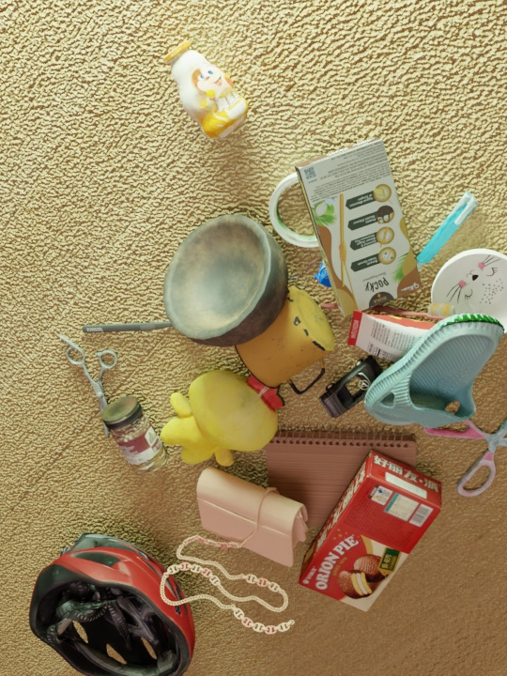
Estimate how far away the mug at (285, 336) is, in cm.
108.6
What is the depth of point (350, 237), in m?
0.999
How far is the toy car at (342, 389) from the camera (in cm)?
112.9
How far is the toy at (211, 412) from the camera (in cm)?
117.5
